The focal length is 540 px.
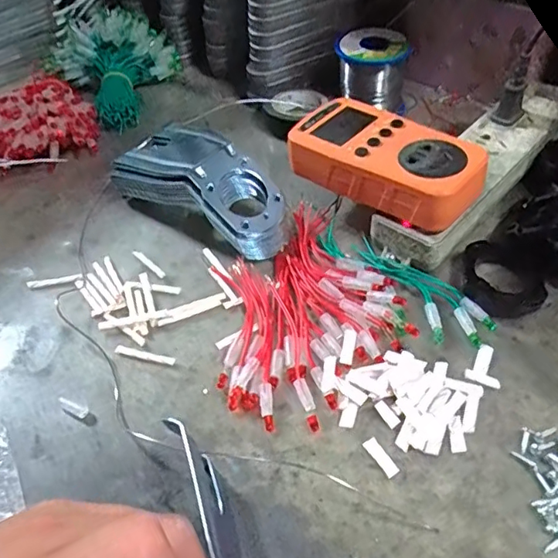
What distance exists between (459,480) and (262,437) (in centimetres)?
10.4

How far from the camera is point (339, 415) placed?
30.2cm

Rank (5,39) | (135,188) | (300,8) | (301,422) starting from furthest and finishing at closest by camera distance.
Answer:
(5,39)
(300,8)
(135,188)
(301,422)

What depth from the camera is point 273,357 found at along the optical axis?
1.067 ft

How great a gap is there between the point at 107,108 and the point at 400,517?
1.330ft

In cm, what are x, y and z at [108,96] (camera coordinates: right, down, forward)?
(-15.4, -16.5, 49.2)

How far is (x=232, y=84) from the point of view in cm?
53.2

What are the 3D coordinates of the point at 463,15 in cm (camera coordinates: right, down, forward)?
(15.3, -21.9, 45.0)

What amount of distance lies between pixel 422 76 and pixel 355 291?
0.890 feet

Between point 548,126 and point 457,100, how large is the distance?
4.21 inches

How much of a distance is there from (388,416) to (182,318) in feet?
0.478

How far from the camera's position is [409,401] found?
0.300m

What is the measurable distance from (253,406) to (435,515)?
0.109 m

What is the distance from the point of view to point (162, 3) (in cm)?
52.3

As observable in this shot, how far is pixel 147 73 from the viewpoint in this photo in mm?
519

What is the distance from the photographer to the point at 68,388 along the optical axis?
32.7 cm

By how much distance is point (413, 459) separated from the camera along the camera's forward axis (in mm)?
285

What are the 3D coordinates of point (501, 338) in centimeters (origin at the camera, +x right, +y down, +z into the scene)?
(13.5, 3.6, 32.9)

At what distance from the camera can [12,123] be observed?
45.5 cm

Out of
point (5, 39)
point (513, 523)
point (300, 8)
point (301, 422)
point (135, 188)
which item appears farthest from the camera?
point (5, 39)

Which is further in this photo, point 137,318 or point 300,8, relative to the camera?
point 300,8

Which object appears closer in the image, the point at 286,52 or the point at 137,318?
the point at 137,318

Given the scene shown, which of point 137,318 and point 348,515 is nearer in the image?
point 348,515
